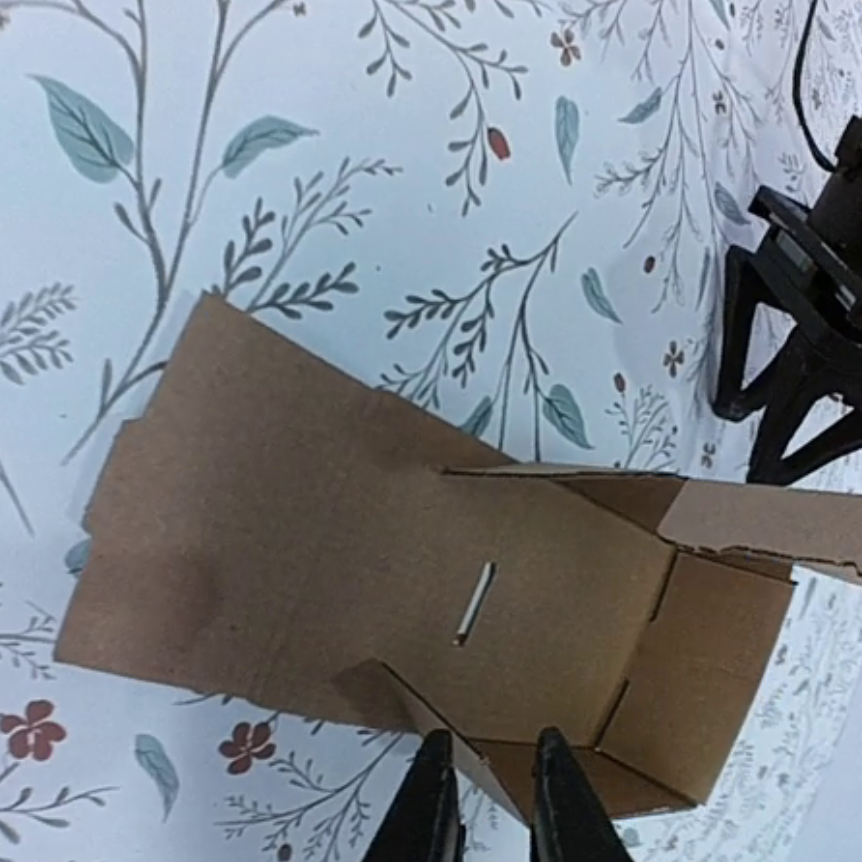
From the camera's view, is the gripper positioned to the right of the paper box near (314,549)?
Yes.
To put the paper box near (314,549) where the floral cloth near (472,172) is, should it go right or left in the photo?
right
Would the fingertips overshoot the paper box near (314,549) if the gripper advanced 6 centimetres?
No.
